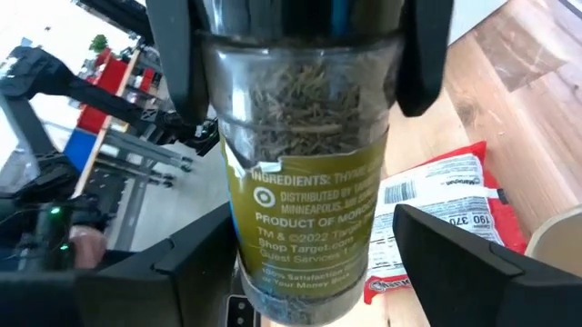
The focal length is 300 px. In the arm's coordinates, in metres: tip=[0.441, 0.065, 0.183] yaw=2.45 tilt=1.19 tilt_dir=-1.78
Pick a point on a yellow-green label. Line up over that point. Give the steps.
Yellow-green label: pixel (304, 205)
Spot straight below the gripper: (504, 289)
Gap right in the picture ≈ 0.025 m, ignoring height (the point only appears left of the landing spot because of the viewpoint)
Gap up in the picture ≈ -0.017 m, ignoring height (the point only appears above the landing spot because of the viewpoint)
Picture right, in the arm's axes = (cos(yaw), sin(yaw)) = (cos(2.45), sin(2.45)) = (-0.770, 0.638)
Picture up, in the arm's axes = (-sin(yaw), cos(yaw)) = (-0.638, -0.770)
Move = gap right * picture right + gap up * picture up = 0.025 * (-0.770, 0.638) + (-0.017) * (-0.638, -0.770) = (-0.008, 0.029) m
Target = tip + move = (0.441, 0.065) + (-0.008, 0.029) = (0.433, 0.094) m
Length of the move = sqrt((-0.008)^2 + 0.029^2) = 0.030 m
Lined up already (within 0.02 m)? 0.030 >= 0.02, so no
